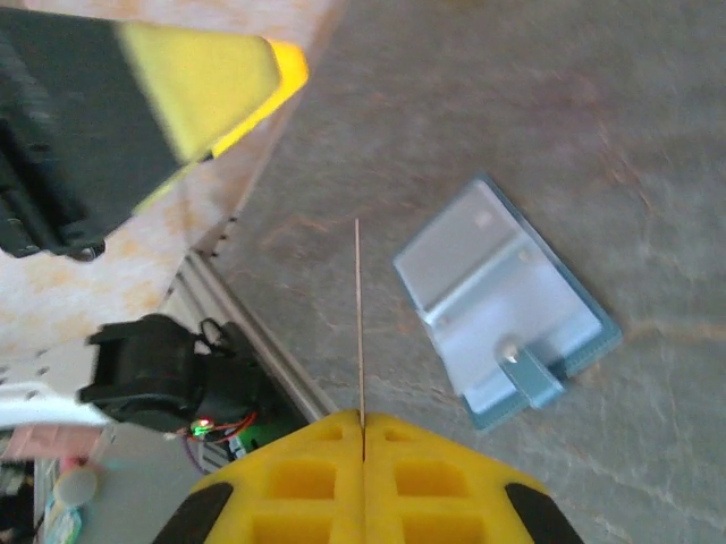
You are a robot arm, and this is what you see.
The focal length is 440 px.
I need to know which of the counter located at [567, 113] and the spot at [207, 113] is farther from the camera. counter located at [567, 113]
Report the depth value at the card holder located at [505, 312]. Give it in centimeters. 28.0
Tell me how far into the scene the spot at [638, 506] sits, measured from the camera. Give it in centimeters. 21.3
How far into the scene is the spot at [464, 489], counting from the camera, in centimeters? 6.7
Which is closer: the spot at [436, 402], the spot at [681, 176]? spot at [681, 176]
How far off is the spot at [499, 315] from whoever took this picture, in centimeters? 28.2
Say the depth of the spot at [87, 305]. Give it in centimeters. 63.0
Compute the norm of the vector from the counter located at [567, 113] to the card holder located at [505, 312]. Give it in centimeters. 14.7
